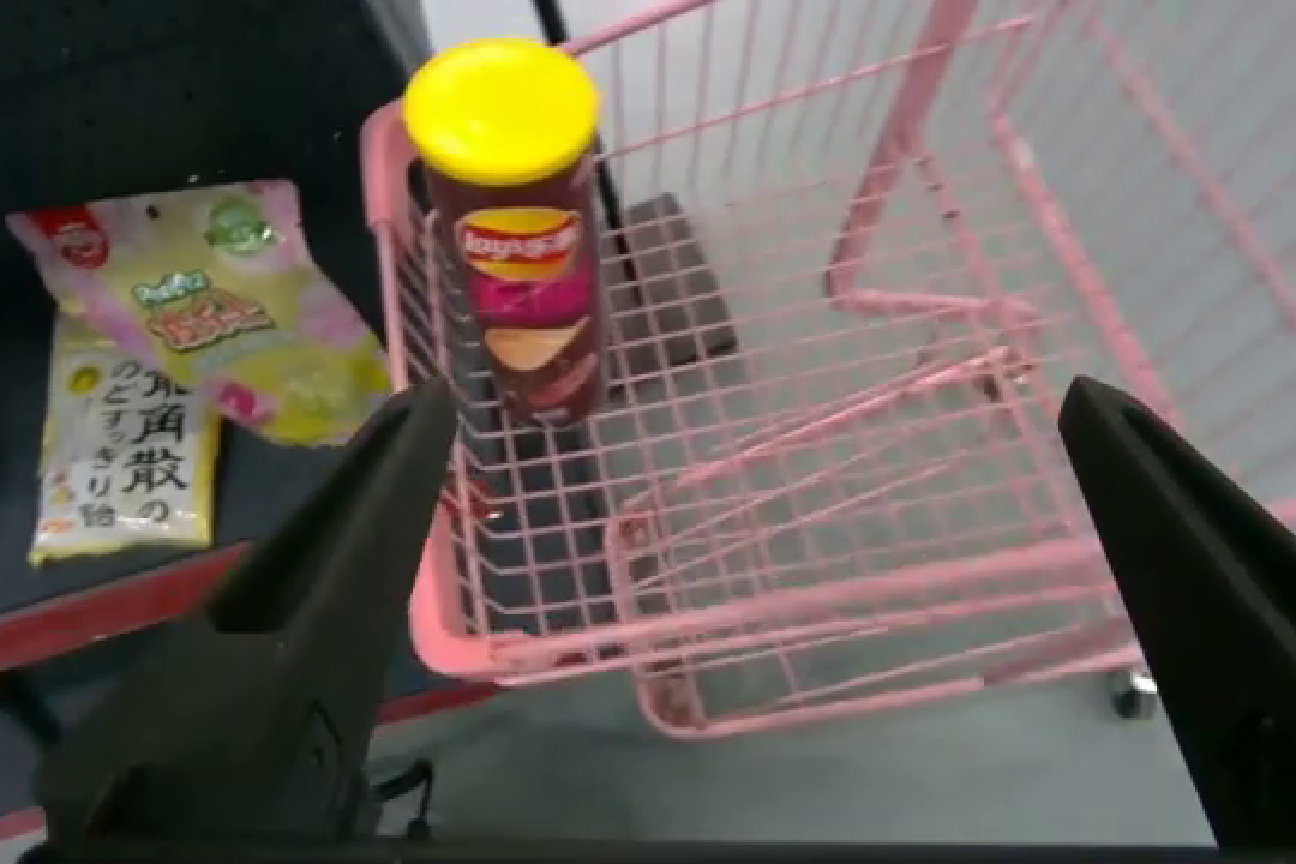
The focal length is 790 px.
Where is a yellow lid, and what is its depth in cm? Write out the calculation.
Pixel: (500, 99)
Edges: (404, 112), (596, 112)
Size in the image = 596 - 404 = 192 px
Real size ≈ 6.9 cm
Depth = focal length · real size / size in the image = 790 · 6.9 / 192 = 28.4 cm
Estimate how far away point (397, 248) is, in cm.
40.3
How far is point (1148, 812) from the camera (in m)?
0.839
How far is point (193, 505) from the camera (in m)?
0.573
